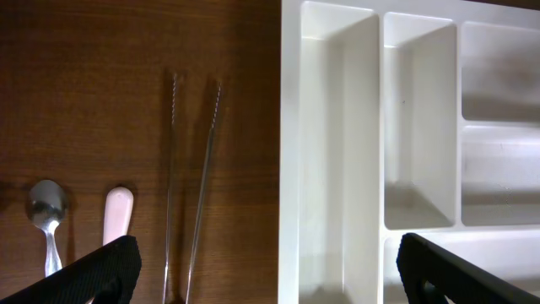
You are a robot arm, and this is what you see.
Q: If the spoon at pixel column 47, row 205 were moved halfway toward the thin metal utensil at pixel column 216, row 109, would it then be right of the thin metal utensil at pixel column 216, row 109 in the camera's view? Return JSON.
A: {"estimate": "no"}
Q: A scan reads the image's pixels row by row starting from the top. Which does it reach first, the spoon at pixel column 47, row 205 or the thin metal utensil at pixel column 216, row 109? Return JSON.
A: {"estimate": "the thin metal utensil"}
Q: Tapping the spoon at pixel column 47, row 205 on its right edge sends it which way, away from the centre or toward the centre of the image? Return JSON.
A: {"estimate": "away from the centre"}
